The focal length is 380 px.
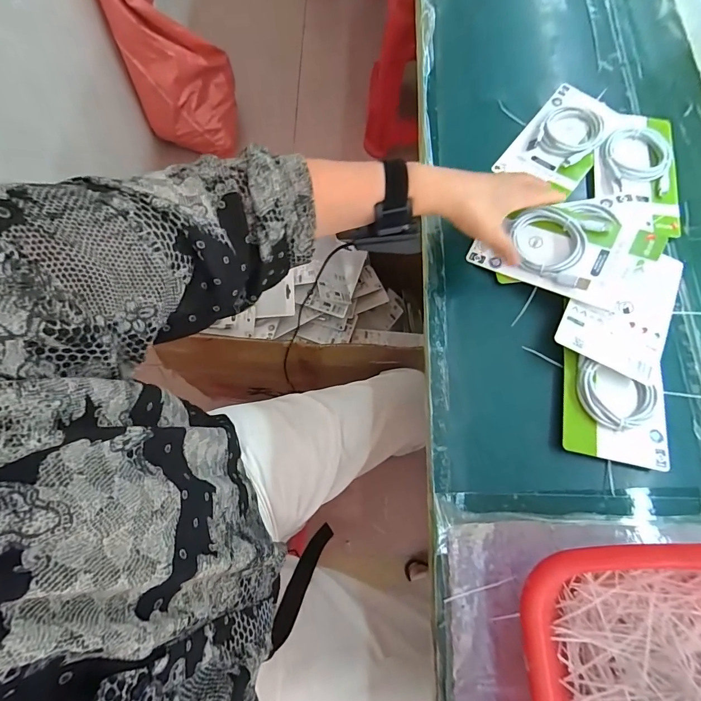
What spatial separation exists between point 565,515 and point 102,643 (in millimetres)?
372

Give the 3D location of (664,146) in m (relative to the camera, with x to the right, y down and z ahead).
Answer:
(0.402, -0.261, 0.489)

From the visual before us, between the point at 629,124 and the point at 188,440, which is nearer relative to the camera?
the point at 188,440

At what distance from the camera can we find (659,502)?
37.1 cm

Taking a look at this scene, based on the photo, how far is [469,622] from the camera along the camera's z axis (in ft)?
1.09

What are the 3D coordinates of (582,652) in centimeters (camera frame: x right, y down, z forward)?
(18.5, 24.0, 30.4)

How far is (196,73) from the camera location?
1.22 meters

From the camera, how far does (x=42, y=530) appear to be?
0.528 feet

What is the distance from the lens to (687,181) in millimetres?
495

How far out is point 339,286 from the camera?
81.7cm

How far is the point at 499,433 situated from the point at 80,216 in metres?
0.39

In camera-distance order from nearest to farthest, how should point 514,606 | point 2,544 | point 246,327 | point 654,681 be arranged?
point 2,544
point 654,681
point 514,606
point 246,327

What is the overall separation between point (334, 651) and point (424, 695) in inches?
5.27

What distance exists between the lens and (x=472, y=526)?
35.9cm

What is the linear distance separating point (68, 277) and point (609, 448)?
18.06 inches

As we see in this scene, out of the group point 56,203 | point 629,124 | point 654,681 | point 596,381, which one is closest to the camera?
point 56,203

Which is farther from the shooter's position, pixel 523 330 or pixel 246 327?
pixel 246 327

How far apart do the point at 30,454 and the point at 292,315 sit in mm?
633

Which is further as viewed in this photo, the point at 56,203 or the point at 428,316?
the point at 428,316

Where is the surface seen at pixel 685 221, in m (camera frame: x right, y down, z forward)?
(0.412, -0.158, 0.471)

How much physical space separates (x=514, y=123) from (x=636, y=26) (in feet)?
0.99

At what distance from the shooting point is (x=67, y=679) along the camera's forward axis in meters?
0.17

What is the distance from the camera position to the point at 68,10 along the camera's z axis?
3.631 feet
